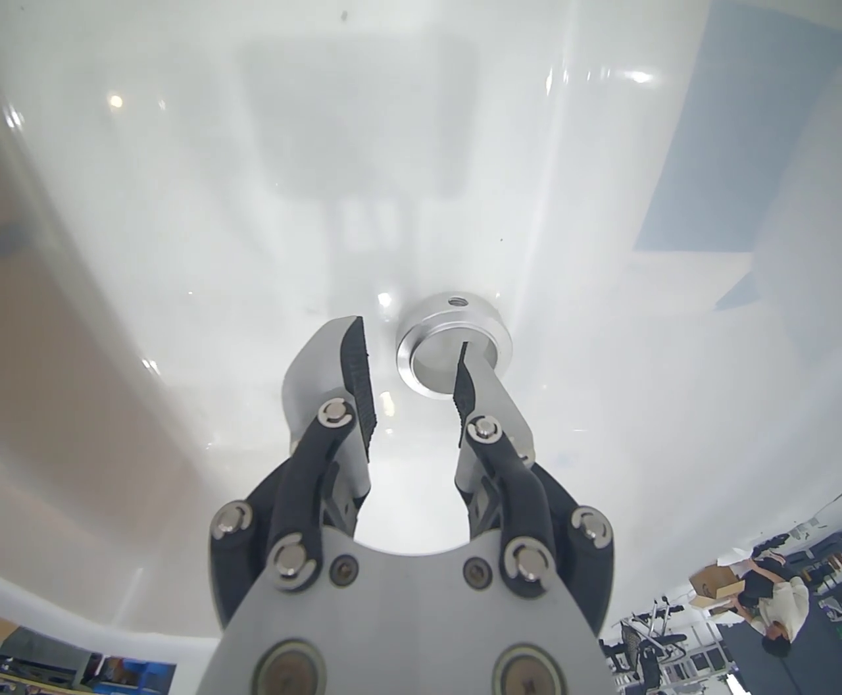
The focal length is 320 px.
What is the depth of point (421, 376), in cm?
14.3
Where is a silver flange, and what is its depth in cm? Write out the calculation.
Pixel: (434, 329)
Opposite edges: (397, 366), (501, 319)
Apparent size = √((501 - 397)² + (366 - 319)²) = 114 px
Real size ≈ 4.8 cm
Depth = focal length × real size / apparent size = 320 × 4.8 / 114 = 13.5 cm
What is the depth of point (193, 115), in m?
0.09
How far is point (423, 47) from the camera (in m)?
0.08
